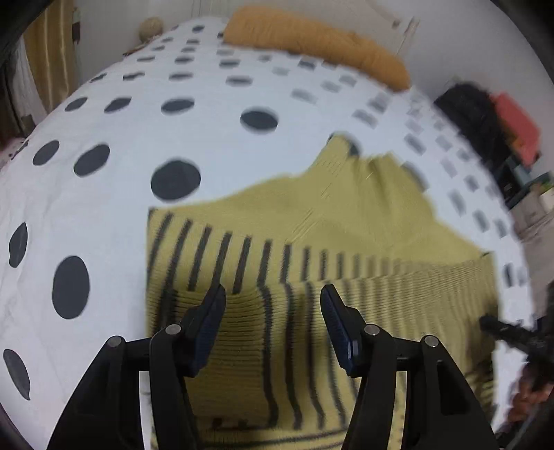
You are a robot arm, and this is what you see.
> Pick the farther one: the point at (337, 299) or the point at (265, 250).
point at (265, 250)
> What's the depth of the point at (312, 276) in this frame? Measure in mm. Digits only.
183
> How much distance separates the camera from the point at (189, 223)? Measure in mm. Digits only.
183
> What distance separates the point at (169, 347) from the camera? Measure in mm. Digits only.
64
